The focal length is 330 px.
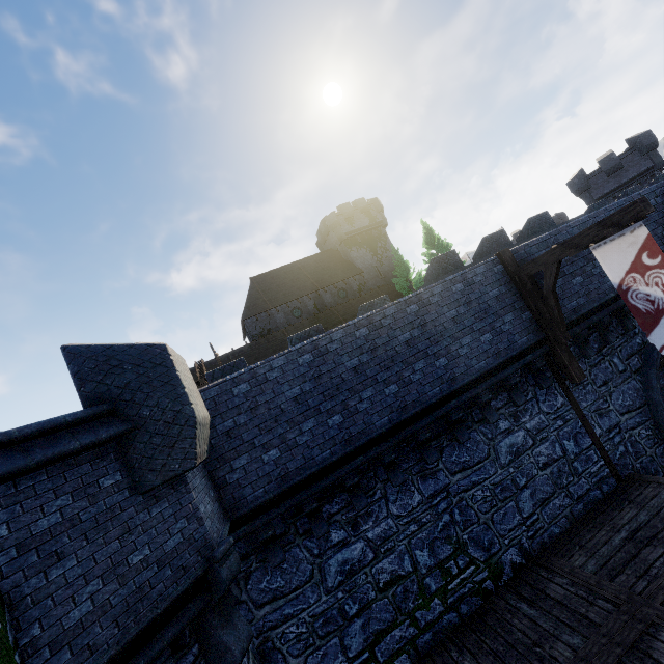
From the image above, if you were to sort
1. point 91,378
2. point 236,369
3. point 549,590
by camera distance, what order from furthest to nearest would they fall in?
point 236,369 → point 549,590 → point 91,378

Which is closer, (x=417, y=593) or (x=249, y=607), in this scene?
(x=249, y=607)

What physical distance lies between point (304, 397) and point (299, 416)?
0.41 meters

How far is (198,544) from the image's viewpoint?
181 inches

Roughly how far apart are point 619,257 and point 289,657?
10.6 meters

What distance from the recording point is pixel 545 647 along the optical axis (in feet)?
19.5

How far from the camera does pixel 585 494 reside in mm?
8680

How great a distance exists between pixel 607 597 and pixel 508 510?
2152 mm

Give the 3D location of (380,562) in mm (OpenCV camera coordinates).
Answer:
(1045, 5000, 7191)

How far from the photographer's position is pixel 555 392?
926 centimetres

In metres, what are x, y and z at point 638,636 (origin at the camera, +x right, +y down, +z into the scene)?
(4.99, 4.95, 5.40)

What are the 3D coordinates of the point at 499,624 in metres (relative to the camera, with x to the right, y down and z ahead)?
(3.42, 5.97, 6.78)

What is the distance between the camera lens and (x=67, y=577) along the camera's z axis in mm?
3453

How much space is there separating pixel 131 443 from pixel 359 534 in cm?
523

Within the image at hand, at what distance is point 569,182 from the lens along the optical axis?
34.8 m

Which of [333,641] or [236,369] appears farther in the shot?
[236,369]

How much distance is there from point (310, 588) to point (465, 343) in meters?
6.46

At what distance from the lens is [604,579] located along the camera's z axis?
6617 millimetres

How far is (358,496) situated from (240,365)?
594 cm

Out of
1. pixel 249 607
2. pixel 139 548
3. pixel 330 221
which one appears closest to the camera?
pixel 139 548

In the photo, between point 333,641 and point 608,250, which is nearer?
point 333,641

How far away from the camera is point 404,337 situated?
8.11m

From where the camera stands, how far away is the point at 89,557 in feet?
12.0
